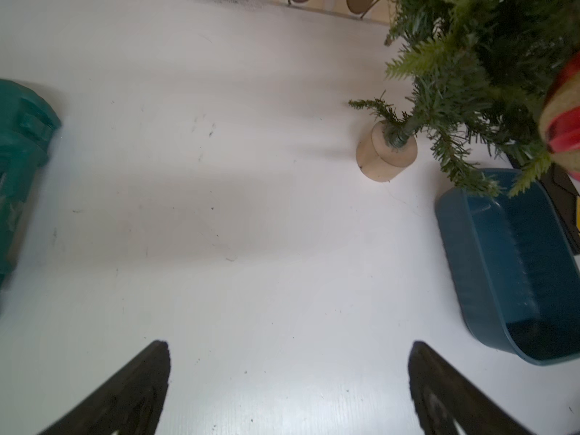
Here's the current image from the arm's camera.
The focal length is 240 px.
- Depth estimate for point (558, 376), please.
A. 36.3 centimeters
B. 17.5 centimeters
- A. 36.3 centimeters
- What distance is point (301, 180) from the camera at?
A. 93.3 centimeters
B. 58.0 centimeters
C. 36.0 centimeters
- C. 36.0 centimeters
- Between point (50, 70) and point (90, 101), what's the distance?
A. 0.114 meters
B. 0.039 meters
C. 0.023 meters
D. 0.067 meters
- D. 0.067 meters
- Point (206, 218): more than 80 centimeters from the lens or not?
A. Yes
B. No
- B. No
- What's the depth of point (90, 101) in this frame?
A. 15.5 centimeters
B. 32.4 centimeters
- B. 32.4 centimeters
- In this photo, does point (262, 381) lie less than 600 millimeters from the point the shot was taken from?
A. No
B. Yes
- B. Yes
